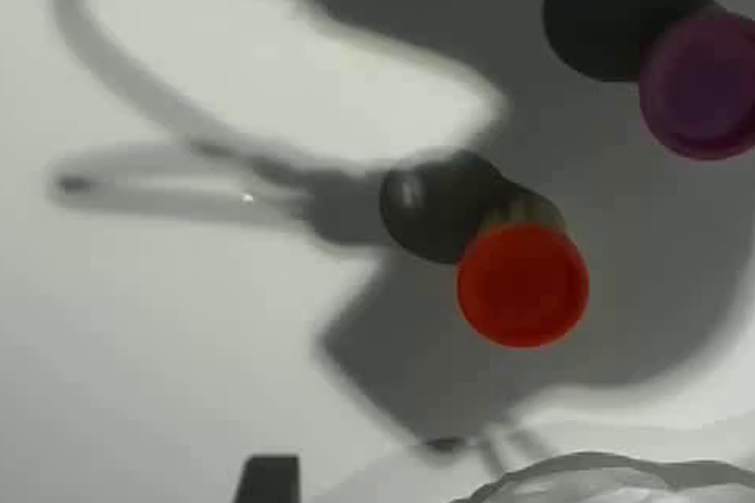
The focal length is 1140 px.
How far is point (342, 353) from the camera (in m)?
0.525
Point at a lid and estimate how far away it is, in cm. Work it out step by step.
Location: (524, 280)
Endpoints: (457, 285), (587, 285)
Size in the image = 587 - 457 = 130 px
Real size: about 5.1 cm
Distance from the camera = focal length * real size / size in the image = 1140 * 5.1 / 130 = 44.7 cm
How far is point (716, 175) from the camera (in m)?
0.467
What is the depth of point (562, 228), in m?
0.476
